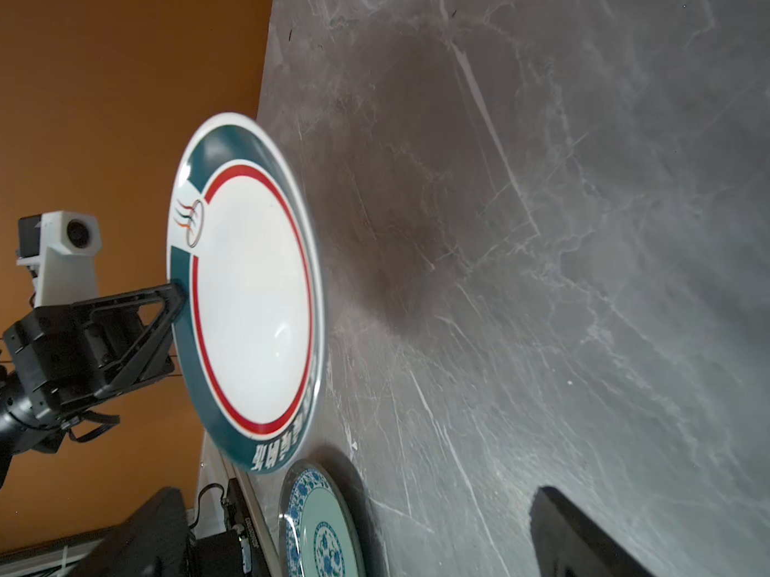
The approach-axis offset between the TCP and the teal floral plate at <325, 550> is 13.4cm.
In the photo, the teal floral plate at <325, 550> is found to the left of the gripper.
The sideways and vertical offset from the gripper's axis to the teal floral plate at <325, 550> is 2.9cm to the left and 24.0cm down.
